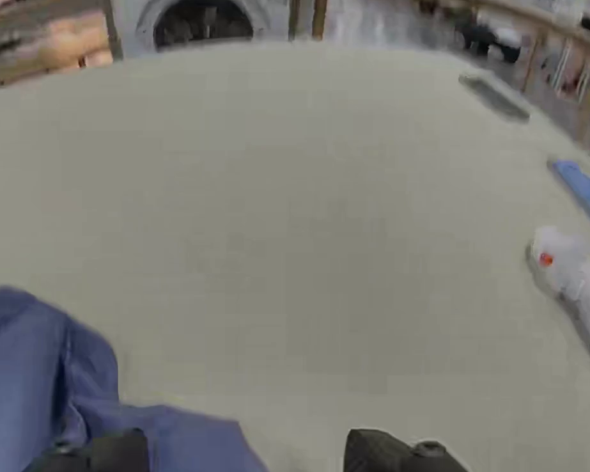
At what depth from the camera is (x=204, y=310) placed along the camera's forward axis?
22.3cm

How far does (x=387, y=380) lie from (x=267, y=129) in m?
0.291

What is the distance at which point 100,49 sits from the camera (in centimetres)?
124.9

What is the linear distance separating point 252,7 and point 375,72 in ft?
2.548

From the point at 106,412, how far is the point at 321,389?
0.390ft

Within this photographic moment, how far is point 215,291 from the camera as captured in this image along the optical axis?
0.234 meters

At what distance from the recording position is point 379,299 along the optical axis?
0.238m

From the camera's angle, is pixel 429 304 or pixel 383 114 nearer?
pixel 429 304

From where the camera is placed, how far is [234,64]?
55.2cm

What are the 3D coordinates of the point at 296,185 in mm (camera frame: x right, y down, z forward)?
(2, -44, 321)

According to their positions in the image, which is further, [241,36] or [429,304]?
[241,36]

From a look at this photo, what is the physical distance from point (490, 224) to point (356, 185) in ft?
0.422

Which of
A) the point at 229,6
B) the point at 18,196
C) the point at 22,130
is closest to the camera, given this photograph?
the point at 18,196

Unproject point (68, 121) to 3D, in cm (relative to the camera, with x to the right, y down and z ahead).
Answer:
(-30.0, -16.3, 41.3)

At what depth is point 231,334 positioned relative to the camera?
212 millimetres

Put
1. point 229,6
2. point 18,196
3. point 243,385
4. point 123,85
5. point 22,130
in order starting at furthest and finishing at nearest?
point 229,6 > point 123,85 > point 22,130 > point 18,196 > point 243,385

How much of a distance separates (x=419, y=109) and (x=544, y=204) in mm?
211

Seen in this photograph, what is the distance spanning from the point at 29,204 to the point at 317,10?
124.2 centimetres

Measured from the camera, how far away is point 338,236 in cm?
27.8

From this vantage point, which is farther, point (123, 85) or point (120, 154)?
point (123, 85)

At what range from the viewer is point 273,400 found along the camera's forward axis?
0.605 feet

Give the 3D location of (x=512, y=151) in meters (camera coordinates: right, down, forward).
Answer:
(0.281, -0.112, 0.414)

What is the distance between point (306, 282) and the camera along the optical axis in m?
0.245
